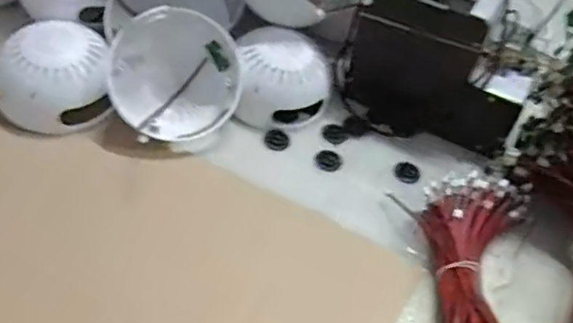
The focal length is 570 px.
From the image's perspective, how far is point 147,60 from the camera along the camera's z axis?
1.735ft

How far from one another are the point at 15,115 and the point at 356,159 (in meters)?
0.301

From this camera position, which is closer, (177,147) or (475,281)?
(475,281)

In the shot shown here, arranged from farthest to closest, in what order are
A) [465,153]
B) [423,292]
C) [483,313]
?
[465,153] → [423,292] → [483,313]

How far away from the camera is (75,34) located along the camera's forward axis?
512 mm

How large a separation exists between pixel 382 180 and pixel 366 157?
28mm

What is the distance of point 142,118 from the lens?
0.516 metres

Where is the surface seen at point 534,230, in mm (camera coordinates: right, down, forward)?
(217, 61, 498)

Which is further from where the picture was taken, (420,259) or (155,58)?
(155,58)

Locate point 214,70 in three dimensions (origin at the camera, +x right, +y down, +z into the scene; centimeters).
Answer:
(-6.7, -8.5, 53.5)

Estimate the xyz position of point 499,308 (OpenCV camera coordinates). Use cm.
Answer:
(16.8, 11.6, 44.9)

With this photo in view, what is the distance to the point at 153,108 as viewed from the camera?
0.538 m

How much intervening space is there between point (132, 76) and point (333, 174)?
0.674ft

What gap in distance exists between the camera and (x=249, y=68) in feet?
1.729

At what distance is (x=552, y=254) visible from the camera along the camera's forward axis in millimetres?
483

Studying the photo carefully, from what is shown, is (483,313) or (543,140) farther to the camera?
(543,140)

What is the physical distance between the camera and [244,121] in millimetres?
545

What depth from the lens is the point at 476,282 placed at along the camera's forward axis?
0.431 m

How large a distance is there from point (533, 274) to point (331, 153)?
20.2cm

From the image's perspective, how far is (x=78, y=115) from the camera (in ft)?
1.696

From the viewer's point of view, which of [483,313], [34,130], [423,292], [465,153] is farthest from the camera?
[465,153]

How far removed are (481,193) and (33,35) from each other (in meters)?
0.397

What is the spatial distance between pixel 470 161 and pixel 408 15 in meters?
0.151
